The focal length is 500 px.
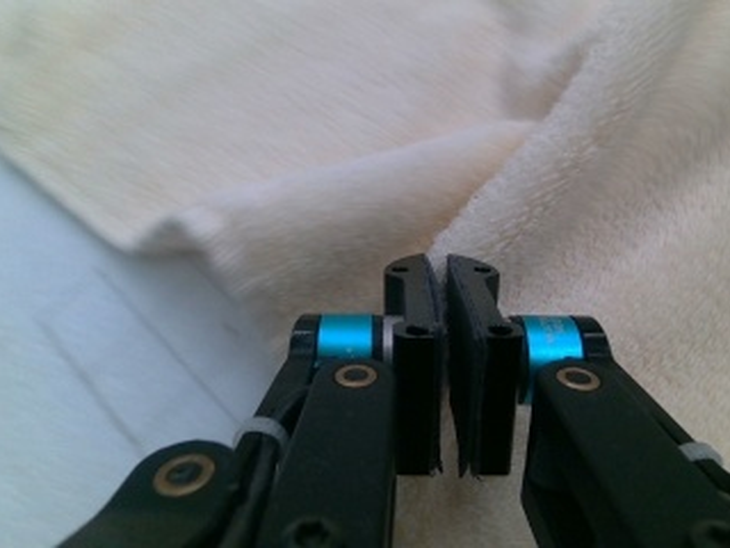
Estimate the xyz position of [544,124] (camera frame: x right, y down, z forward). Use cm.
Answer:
(5.1, -4.2, 13.7)

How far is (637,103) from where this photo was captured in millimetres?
136

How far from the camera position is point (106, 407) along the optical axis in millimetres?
126

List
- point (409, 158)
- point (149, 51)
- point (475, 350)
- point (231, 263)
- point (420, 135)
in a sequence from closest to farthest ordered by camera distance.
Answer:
point (475, 350)
point (231, 263)
point (409, 158)
point (420, 135)
point (149, 51)

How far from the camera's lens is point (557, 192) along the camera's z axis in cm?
12.1

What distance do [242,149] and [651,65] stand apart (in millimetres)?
126

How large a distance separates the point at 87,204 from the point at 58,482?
8.0 cm

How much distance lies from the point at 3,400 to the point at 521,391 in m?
0.128

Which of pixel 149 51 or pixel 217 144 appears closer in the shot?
pixel 217 144

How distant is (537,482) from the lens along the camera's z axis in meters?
0.074

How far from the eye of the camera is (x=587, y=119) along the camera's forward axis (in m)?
0.131

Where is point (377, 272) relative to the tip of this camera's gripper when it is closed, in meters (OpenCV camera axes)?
(-0.012, -0.008, 0.008)

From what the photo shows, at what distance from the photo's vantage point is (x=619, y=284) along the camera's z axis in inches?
4.80

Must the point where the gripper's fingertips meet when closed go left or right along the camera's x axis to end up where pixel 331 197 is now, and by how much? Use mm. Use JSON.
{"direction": "left", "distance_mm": 23}

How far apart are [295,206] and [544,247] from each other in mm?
59

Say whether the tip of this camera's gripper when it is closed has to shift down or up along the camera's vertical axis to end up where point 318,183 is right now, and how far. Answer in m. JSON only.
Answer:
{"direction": "up", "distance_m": 0.029}

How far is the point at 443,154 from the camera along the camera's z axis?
0.131 meters

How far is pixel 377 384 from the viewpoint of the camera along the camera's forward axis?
0.230 ft

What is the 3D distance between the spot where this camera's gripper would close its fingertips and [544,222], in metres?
0.035

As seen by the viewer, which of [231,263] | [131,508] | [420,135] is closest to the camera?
[131,508]

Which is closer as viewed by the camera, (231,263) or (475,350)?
(475,350)

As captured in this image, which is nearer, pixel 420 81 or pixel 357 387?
pixel 357 387

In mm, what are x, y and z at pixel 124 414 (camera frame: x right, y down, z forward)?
(-59, 35, 125)

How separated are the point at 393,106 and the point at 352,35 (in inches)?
1.49

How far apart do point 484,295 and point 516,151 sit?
59 millimetres

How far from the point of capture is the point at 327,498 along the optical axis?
0.051 metres

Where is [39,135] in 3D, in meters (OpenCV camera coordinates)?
(-0.109, -0.046, 0.170)
